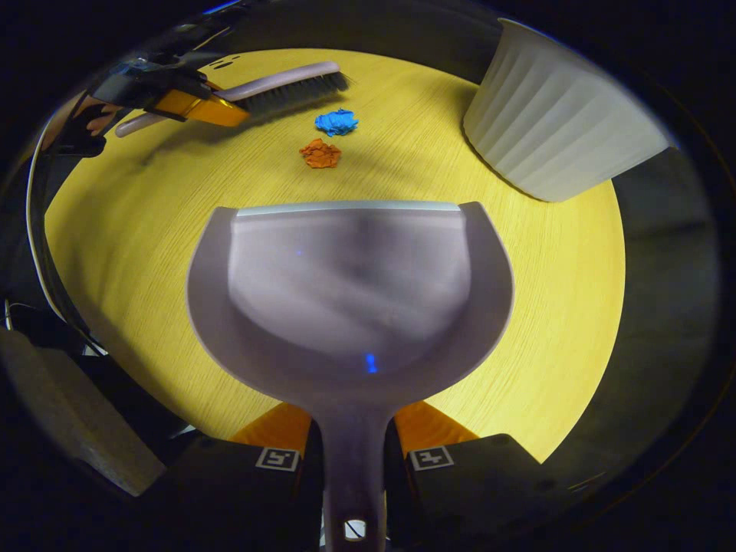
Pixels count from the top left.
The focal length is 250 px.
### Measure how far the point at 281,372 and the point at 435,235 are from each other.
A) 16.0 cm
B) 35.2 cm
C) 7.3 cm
A

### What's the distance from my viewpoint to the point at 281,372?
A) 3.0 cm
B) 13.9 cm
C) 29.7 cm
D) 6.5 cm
B

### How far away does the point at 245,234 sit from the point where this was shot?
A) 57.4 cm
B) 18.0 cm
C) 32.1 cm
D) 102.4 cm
B

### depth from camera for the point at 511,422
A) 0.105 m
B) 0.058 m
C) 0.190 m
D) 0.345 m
C

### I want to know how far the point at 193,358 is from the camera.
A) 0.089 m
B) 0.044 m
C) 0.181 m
C

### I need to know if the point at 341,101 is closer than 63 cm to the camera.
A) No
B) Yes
B

